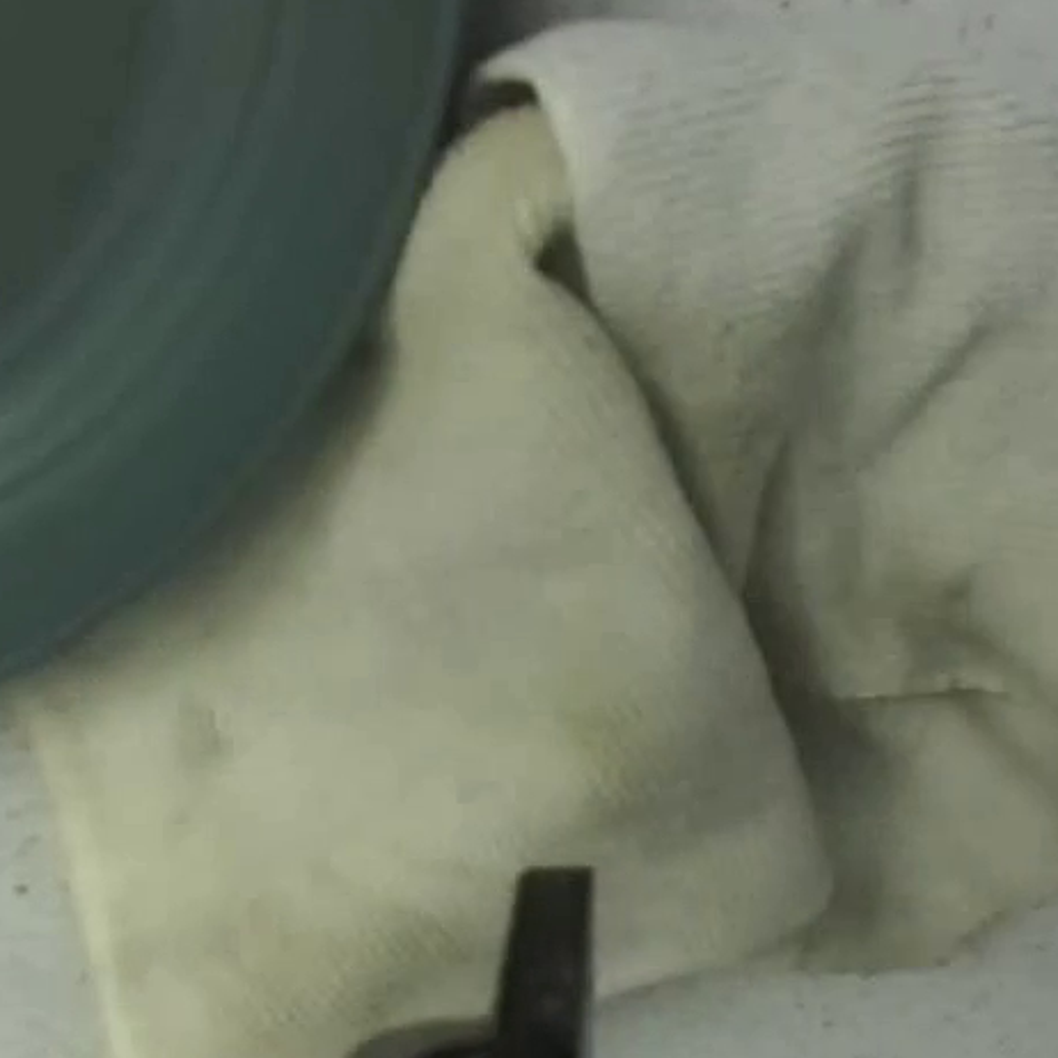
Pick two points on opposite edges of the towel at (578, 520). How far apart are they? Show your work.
Physical span: about 12.8 cm
Opposite edges: (474, 83), (687, 974)
Span in pixels = sqrt((687 - 474)^2 + (974 - 83)^2) = 916 px
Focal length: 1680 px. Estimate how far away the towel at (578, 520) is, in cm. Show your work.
Distance from the camera = focal length * physical span / span in pixels = 1680 * 12.8 / 916 = 23.5 cm
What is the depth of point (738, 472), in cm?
23.2
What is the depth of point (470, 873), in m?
0.24
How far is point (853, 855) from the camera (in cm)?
27.7
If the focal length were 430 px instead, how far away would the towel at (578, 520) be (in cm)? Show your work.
Distance from the camera = focal length * physical span / span in pixels = 430 * 12.8 / 916 = 6.0 cm
